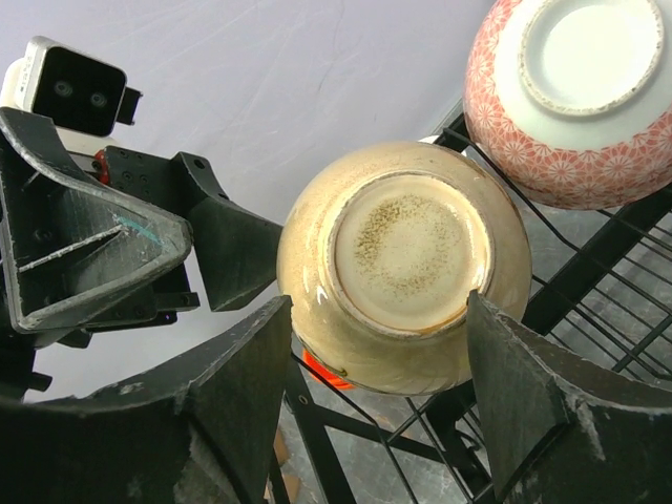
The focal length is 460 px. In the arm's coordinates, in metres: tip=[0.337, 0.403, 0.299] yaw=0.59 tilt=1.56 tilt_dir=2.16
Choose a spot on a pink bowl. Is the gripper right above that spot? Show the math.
Pink bowl: at (600, 76)
Going straight down, the gripper lands at: (392, 315)
Error right in the picture ≈ 0.088 m
Error up in the picture ≈ 0.069 m
Picture right, in the arm's axes = (cos(yaw), sin(yaw)) = (cos(0.59), sin(0.59)) = (0.831, 0.556)
Picture up, in the arm's axes = (-sin(yaw), cos(yaw)) = (-0.556, 0.831)
Move = error right × picture right + error up × picture up = 0.088 × (0.831, 0.556) + 0.069 × (-0.556, 0.831) = (0.035, 0.106) m
Goal = tip + move = (0.337, 0.403) + (0.035, 0.106) = (0.372, 0.509) m
Distance to move = √(0.035² + 0.106²) = 0.112 m
Lined up (within 0.02 m)? 0.112 ≥ 0.02, so no
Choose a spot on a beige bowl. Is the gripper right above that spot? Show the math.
Beige bowl: at (405, 236)
Going straight down, the gripper lands at: (392, 315)
Error right in the picture ≈ 0.011 m
Error up in the picture ≈ 0.024 m
Picture right, in the arm's axes = (cos(yaw), sin(yaw)) = (cos(0.59), sin(0.59)) = (0.831, 0.556)
Picture up, in the arm's axes = (-sin(yaw), cos(yaw)) = (-0.556, 0.831)
Move = error right × picture right + error up × picture up = 0.011 × (0.831, 0.556) + 0.024 × (-0.556, 0.831) = (-0.004, 0.026) m
Goal = tip + move = (0.337, 0.403) + (-0.004, 0.026) = (0.333, 0.429) m
Distance to move = √((-0.004)² + 0.026²) = 0.026 m
Lined up (within 0.02 m)? 0.026 ≥ 0.02, so no
